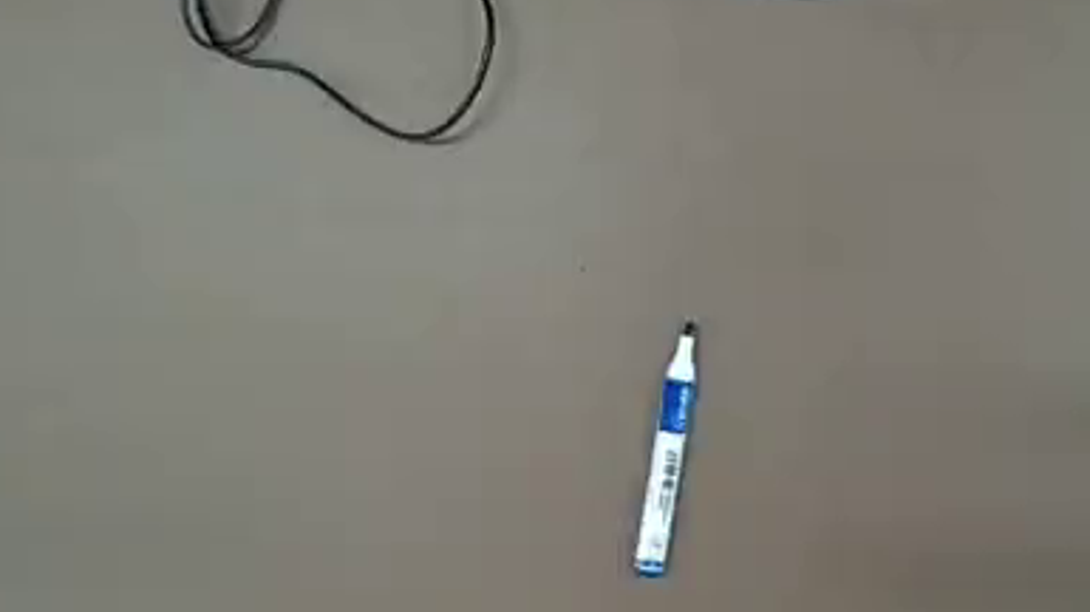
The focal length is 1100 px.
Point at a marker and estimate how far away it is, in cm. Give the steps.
Pixel: (666, 460)
Endpoints: (647, 577), (691, 323)
Size in pixels = √((691 − 647)² + (577 − 323)²) = 258 px
True size ≈ 13.7 cm
Depth = focal length × true size ÷ size in pixels = 1100 × 13.7 ÷ 258 = 58.4 cm
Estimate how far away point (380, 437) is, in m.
0.595
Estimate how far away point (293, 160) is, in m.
0.579
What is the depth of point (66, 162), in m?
0.584
